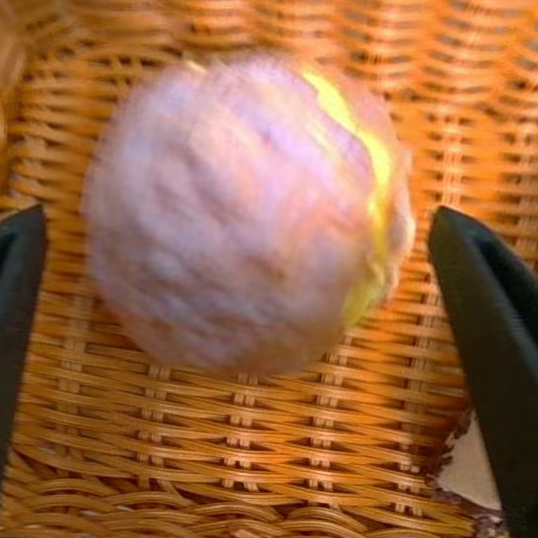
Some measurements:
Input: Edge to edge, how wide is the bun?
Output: 7.2 cm
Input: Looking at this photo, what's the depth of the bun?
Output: 12.5 cm
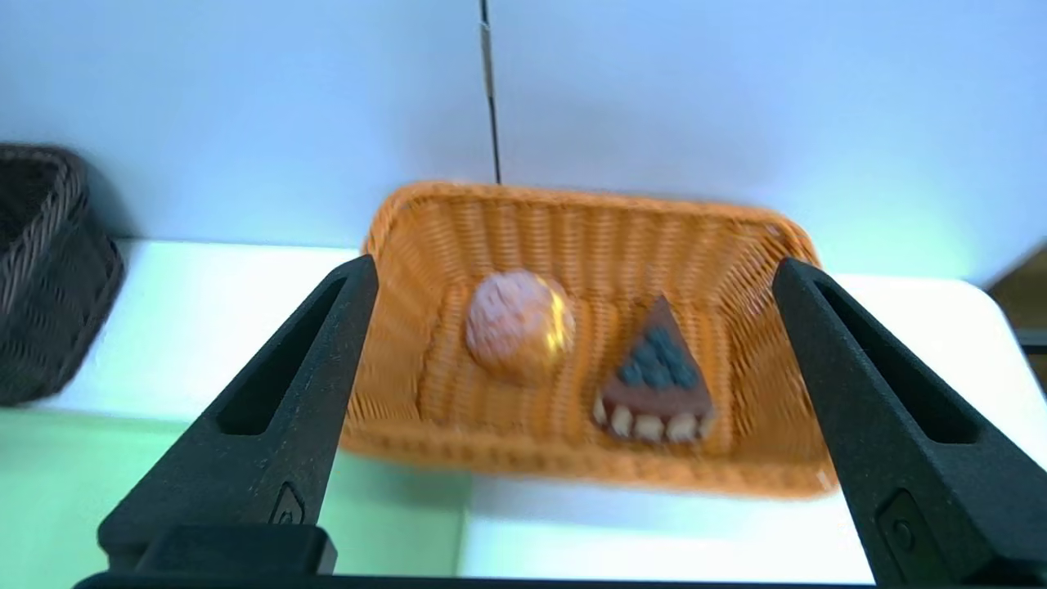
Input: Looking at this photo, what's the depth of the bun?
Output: 34.0 cm
